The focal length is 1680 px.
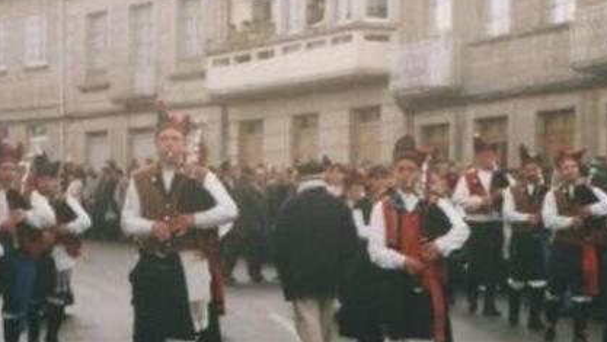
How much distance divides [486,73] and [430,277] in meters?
24.5

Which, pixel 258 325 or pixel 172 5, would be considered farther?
pixel 172 5

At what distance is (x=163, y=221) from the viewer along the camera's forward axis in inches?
457

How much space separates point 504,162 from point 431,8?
5480 millimetres

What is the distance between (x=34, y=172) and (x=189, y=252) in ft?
13.9

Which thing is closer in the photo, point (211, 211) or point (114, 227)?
point (211, 211)

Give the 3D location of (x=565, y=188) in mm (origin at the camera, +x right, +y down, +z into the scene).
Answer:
(2783, 185, 17695)

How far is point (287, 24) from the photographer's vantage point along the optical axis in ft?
141

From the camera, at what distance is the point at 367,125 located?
41.1m

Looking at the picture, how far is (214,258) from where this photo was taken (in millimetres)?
12594

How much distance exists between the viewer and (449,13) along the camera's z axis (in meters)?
38.0

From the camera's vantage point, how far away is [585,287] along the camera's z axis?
1736 cm

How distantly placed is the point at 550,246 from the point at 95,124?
3480 cm

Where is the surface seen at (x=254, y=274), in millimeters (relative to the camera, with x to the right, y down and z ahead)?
(-795, 1666, 27140)

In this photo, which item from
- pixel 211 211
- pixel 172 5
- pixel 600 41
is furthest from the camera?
pixel 172 5

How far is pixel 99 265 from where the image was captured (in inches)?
1191

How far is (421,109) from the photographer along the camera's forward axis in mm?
38787

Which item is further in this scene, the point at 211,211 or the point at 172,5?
the point at 172,5

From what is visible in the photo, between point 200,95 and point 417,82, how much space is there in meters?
10.8

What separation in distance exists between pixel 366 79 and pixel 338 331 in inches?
932

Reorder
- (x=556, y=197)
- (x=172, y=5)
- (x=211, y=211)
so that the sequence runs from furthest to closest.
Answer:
(x=172, y=5), (x=556, y=197), (x=211, y=211)

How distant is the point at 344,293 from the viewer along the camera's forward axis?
15.9 m

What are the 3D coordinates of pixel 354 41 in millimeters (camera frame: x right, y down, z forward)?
(1196, -3040, 39370)
